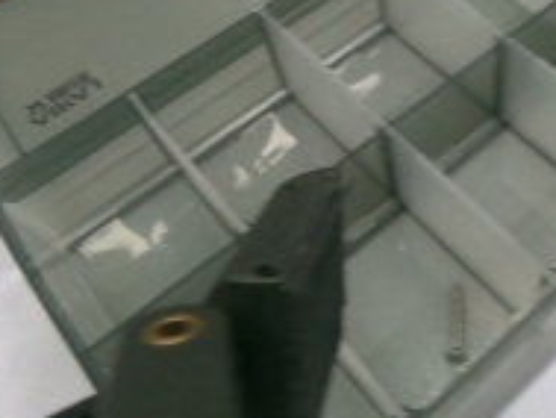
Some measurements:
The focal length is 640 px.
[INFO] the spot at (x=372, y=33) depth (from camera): 9.6 in
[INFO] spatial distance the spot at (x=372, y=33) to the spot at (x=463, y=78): 2.8 in
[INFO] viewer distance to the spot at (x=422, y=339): 7.3 in
